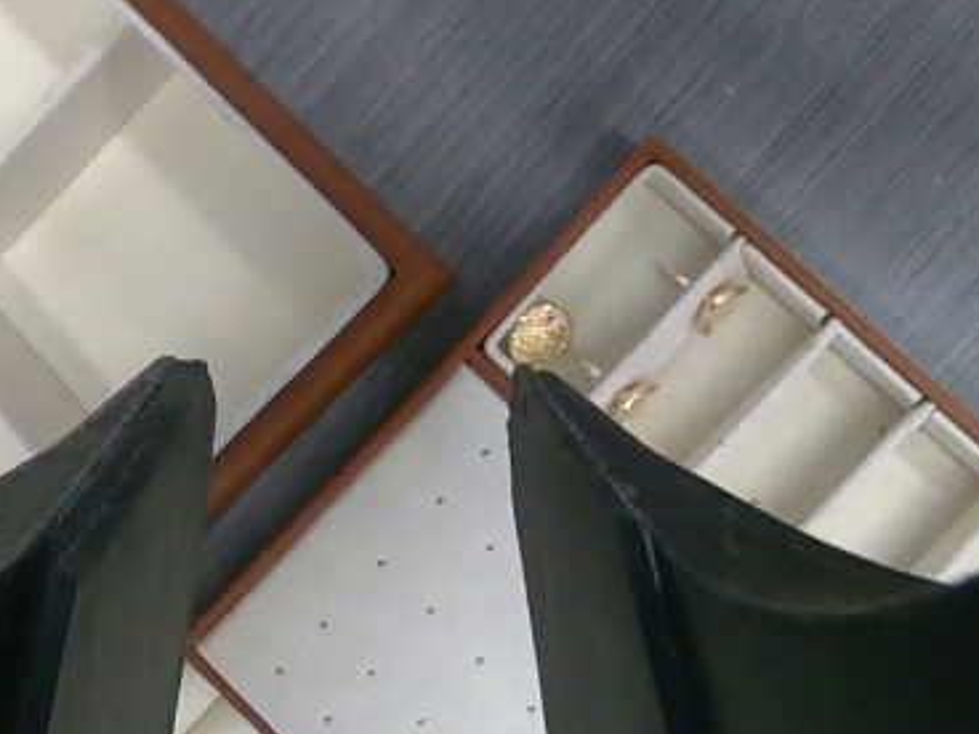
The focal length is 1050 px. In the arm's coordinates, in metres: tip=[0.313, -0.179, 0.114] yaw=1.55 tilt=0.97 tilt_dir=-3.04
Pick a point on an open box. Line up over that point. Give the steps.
Open box: pixel (392, 267)
Where the gripper would land: (424, 371)
Offset right in the image ≈ -0.001 m
Offset up in the image ≈ 0.020 m
Image right, in the arm's axes = (cos(yaw), sin(yaw)) = (cos(1.55), sin(1.55)) = (0.021, 1.000)
Image up, in the arm's axes = (-sin(yaw), cos(yaw)) = (-1.000, 0.021)
Move = offset right · image right + offset up · image up = -0.001 · (0.021, 1.000) + 0.020 · (-1.000, 0.021) = (-0.020, -0.001) m
Goal = tip + move = (0.313, -0.179) + (-0.020, -0.001) = (0.293, -0.180) m
Distance to move = √((-0.020)² + (-0.001)²) = 0.02002 m
Lined up to begin with (within 0.02 m)? 0.02002 ≥ 0.02, so no
